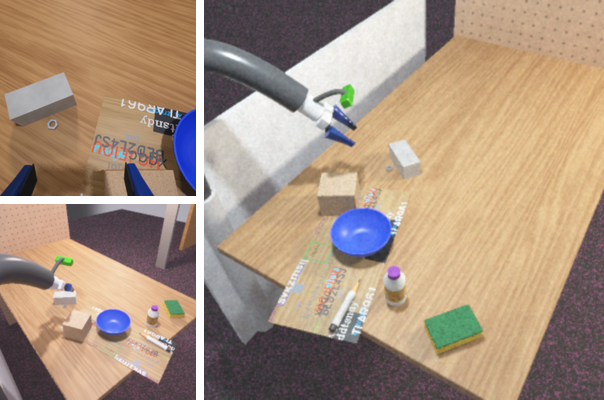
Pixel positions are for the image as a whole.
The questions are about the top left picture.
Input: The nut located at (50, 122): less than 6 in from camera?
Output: No
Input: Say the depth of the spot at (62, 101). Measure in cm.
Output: Maybe 29 cm.
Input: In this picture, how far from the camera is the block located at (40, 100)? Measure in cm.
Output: Close to 28 cm.
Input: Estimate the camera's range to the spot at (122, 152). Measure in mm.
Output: 294 mm or so.
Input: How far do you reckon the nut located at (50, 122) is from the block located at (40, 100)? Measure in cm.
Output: Estimated: 6 cm.
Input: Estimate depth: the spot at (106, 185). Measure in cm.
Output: Looks like 20 cm.
